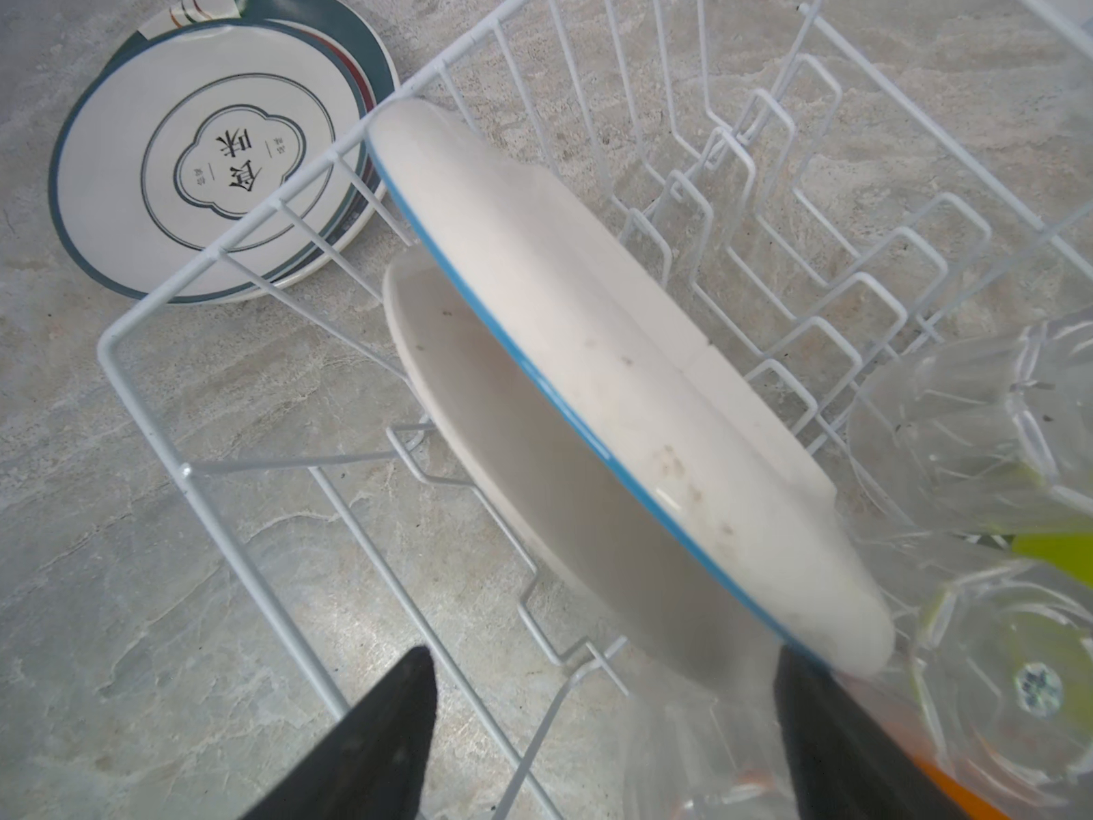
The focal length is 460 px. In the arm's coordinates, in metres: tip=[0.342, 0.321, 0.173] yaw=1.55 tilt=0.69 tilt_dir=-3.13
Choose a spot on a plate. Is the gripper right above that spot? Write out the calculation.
Plate: at (652, 397)
Where the gripper would land: (607, 578)
Offset right in the picture ≈ 0.009 m
Offset up in the picture ≈ 0.045 m
Picture right, in the arm's axes = (cos(yaw), sin(yaw)) = (cos(1.55), sin(1.55)) = (0.021, 1.000)
Picture up, in the arm's axes = (-sin(yaw), cos(yaw)) = (-1.000, 0.021)
Move = offset right × picture right + offset up × picture up = 0.009 × (0.021, 1.000) + 0.045 × (-1.000, 0.021) = (-0.045, 0.010) m
Goal = tip + move = (0.342, 0.321) + (-0.045, 0.010) = (0.297, 0.331) m
Length of the move = √((-0.045)² + 0.010²) = 0.046 m
Lined up (within 0.02 m)? 0.046 ≥ 0.02, so no
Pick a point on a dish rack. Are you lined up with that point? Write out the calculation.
Dish rack: at (848, 237)
Where the gripper would land: (607, 578)
Offset right in the picture ≈ 0.145 m
Offset up in the picture ≈ 0.182 m
Picture right, in the arm's axes = (cos(yaw), sin(yaw)) = (cos(1.55), sin(1.55)) = (0.021, 1.000)
Picture up, in the arm's axes = (-sin(yaw), cos(yaw)) = (-1.000, 0.021)
Move = offset right × picture right + offset up × picture up = 0.145 × (0.021, 1.000) + 0.182 × (-1.000, 0.021) = (-0.179, 0.149) m
Goal = tip + move = (0.342, 0.321) + (-0.179, 0.149) = (0.163, 0.470) m
Length of the move = √((-0.179)² + 0.149²) = 0.233 m
Lined up (within 0.02 m)? 0.233 ≥ 0.02, so no
